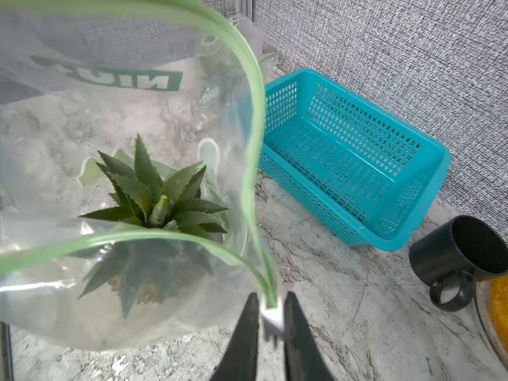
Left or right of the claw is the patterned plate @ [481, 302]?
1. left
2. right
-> 2. right
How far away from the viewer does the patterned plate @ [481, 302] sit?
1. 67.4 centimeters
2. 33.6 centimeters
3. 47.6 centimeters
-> 2. 33.6 centimeters
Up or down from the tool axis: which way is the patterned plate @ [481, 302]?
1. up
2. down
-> 2. down
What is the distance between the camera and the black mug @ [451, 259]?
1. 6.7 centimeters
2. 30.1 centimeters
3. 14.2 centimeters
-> 2. 30.1 centimeters
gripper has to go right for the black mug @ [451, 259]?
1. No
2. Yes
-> 2. Yes
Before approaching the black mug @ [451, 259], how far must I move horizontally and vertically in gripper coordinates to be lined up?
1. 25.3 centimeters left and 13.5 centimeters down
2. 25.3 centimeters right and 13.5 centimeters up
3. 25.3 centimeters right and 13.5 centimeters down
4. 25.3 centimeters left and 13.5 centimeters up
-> 3. 25.3 centimeters right and 13.5 centimeters down
